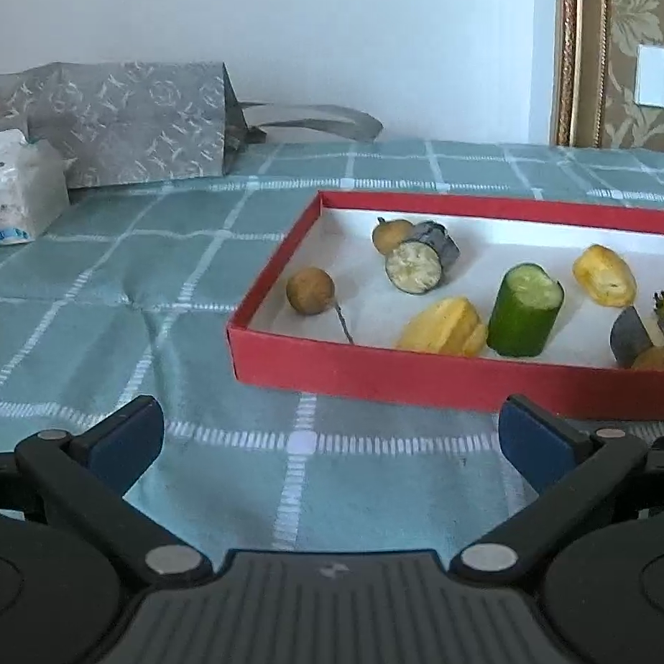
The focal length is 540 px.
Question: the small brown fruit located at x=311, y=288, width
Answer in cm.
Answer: 3 centimetres

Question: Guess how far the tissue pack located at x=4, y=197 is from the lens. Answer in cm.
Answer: 39 centimetres

